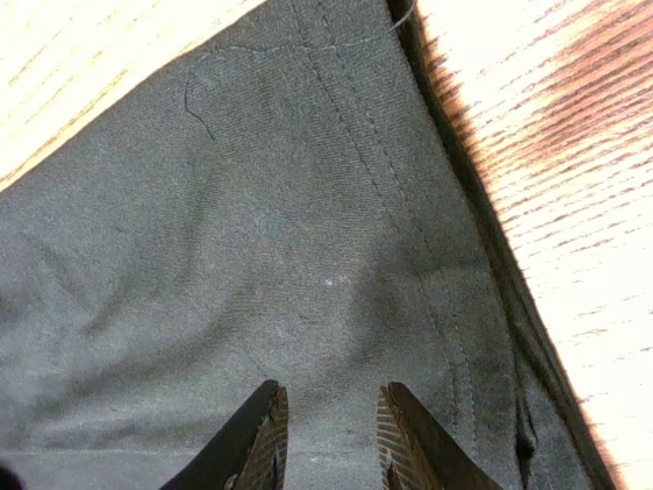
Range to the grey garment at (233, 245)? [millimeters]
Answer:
154 millimetres or so.
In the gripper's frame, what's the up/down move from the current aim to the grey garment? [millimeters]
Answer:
Offset is 6 millimetres up.
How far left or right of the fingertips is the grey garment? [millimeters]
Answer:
Looks like 34 millimetres left.
